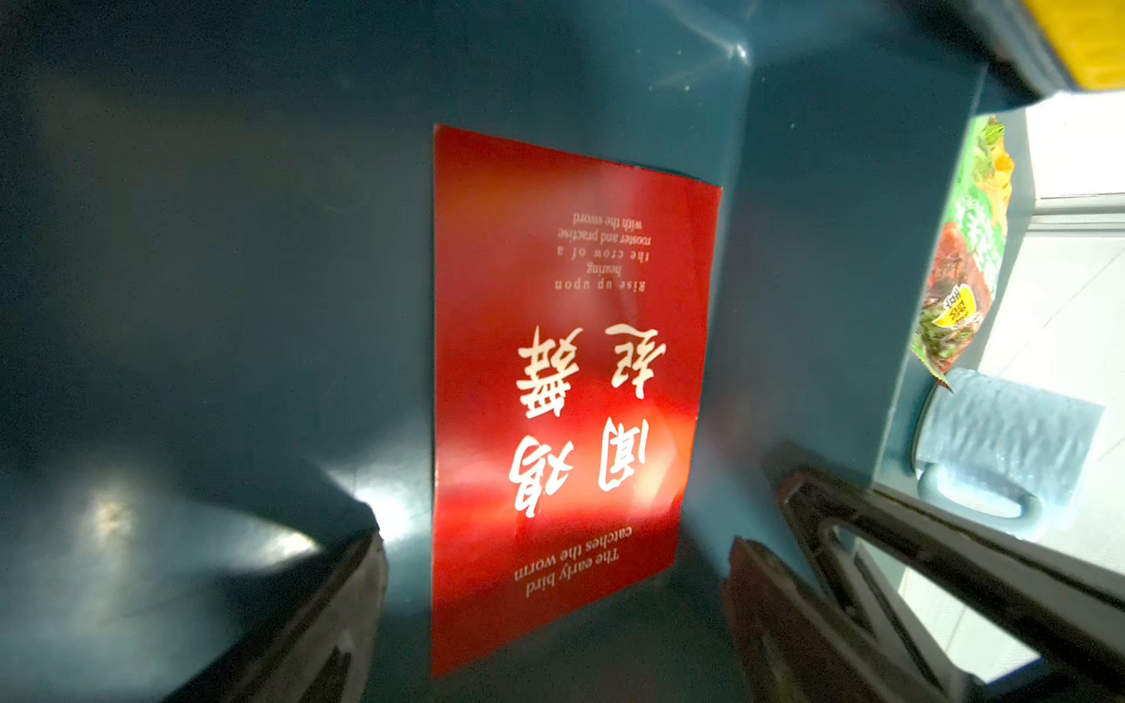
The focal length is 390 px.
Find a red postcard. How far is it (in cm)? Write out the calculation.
Location: (576, 245)
Edges: (573, 610), (577, 156)
Apparent size = √((577 − 573)² + (610 − 156)²) = 454 px
True size ≈ 13.1 cm
Distance from the camera = focal length × true size ÷ apparent size = 390 × 13.1 ÷ 454 = 11.3 cm
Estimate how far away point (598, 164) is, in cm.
10.4
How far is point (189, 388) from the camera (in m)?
0.068
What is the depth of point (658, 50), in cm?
10.6
